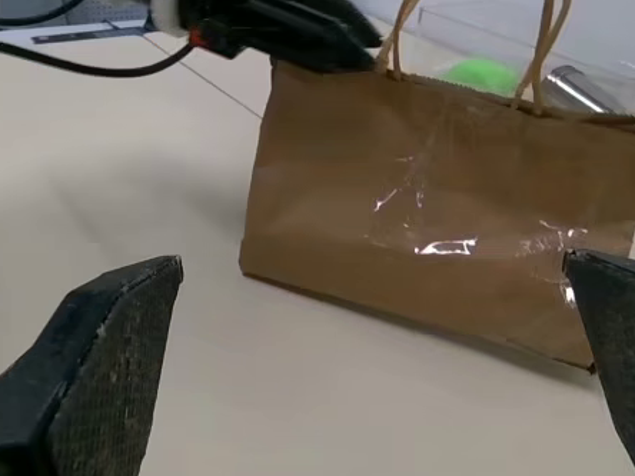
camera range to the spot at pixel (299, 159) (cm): 30.8
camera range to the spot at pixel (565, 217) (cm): 28.7
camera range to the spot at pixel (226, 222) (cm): 37.8
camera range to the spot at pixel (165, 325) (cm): 9.5
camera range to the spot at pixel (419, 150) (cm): 29.8
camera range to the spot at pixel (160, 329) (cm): 9.2
